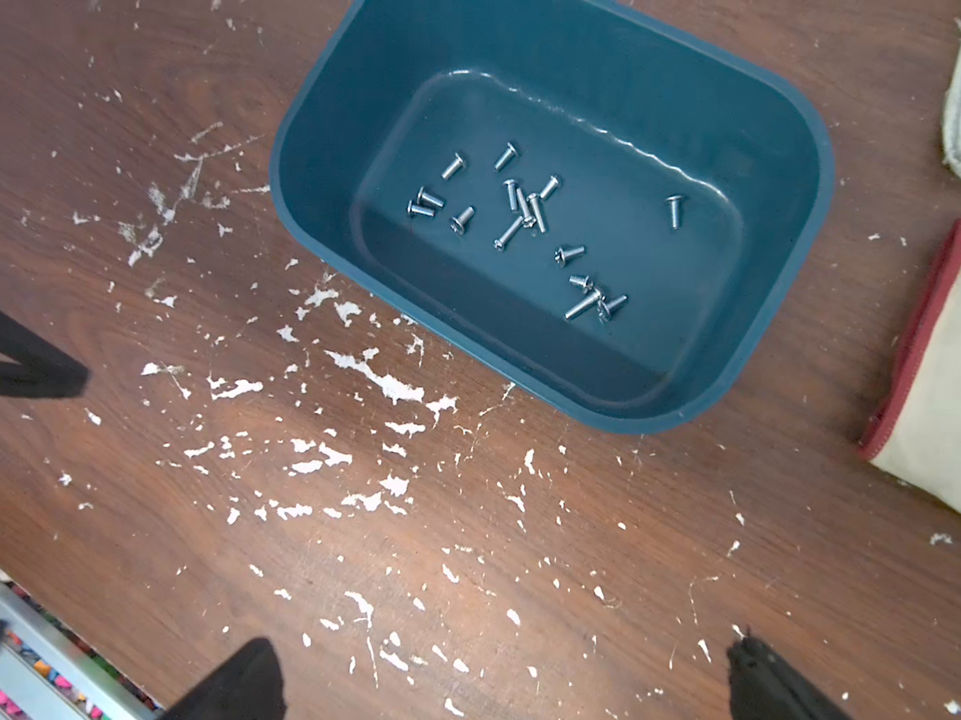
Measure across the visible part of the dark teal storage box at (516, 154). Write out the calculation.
Physical size ≈ 24.3 cm
Edge pixels: (328, 44), (777, 306)
Size in the image = √((777 − 328)² + (306 − 44)²) = 520 px
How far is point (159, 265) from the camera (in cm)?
31.3
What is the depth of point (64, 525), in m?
0.299
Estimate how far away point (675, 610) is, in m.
0.242
